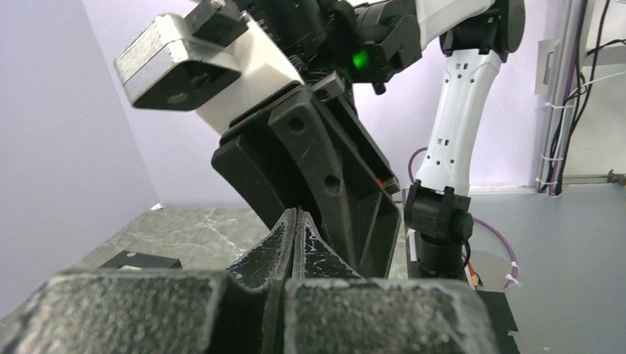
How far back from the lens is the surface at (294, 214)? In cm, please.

13.5 cm

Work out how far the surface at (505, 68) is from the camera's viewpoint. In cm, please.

62.8 cm

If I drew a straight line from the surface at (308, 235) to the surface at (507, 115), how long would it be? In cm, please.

70.7 cm

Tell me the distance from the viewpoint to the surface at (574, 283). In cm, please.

44.7 cm

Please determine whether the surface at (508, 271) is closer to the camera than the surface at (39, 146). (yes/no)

Yes

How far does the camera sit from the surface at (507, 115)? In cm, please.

66.4 cm

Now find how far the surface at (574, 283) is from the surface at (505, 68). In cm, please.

41.1 cm

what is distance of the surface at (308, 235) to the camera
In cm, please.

10.9 cm

